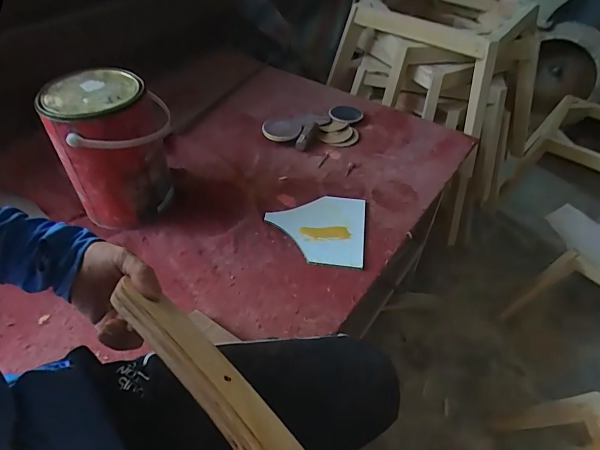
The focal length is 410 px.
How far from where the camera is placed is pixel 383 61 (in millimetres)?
1242

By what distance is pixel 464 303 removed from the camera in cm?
154.1

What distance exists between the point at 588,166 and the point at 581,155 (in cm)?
7.8

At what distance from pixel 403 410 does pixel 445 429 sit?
0.440 ft

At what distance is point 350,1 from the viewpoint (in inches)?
49.61

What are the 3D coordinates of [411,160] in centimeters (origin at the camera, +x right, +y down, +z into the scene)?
(28.0, -16.2, 102.5)

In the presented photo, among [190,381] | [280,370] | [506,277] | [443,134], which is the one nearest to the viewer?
[190,381]

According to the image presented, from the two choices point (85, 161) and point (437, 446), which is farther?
point (437, 446)

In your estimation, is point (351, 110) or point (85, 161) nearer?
point (85, 161)

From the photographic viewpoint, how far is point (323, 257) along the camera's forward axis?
75.2cm

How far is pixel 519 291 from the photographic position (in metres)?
1.52

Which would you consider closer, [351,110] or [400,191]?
[400,191]

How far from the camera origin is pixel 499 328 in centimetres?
151.0

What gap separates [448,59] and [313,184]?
68.8cm

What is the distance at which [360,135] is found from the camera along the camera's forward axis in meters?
1.06

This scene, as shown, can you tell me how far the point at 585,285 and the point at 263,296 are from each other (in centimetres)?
148.2

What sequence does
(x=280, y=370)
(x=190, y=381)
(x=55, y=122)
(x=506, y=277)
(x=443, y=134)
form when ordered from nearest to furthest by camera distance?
(x=190, y=381) < (x=280, y=370) < (x=55, y=122) < (x=443, y=134) < (x=506, y=277)

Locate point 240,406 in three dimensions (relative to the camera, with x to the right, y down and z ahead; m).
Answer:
(-0.051, 0.155, 0.348)

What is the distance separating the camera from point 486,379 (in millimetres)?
1359

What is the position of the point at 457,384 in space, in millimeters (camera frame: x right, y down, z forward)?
(518, 526, 1345)

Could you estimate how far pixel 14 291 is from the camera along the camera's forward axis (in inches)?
25.81

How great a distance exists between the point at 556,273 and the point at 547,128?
1.43 metres

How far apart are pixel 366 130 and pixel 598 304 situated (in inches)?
48.45
